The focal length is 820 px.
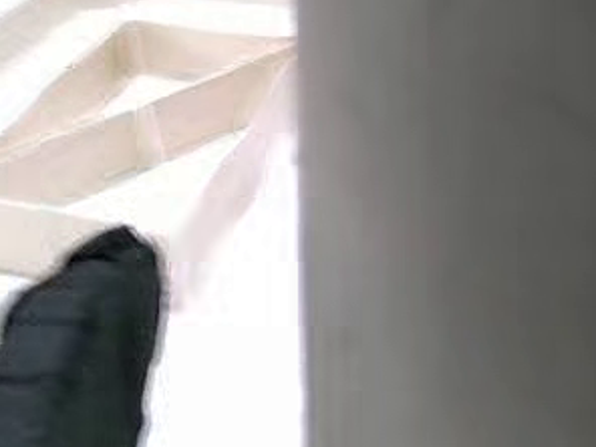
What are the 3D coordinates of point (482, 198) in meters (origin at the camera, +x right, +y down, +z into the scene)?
(0.012, -0.002, 0.051)

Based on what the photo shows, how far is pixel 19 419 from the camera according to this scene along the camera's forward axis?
68 mm

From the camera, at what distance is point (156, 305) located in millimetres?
94

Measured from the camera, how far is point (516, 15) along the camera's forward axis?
0.047 m

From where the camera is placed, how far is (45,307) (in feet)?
0.266

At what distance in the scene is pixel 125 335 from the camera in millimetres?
82

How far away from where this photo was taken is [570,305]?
5.2 cm

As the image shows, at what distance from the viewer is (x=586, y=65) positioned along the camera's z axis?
4.5 cm

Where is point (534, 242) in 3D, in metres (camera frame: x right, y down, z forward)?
(0.015, 0.001, 0.050)

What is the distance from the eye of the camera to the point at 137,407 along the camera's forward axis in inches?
3.19

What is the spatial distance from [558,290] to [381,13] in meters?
0.023

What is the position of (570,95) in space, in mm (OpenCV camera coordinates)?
(16, -7, 46)

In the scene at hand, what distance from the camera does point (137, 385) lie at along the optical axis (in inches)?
3.23
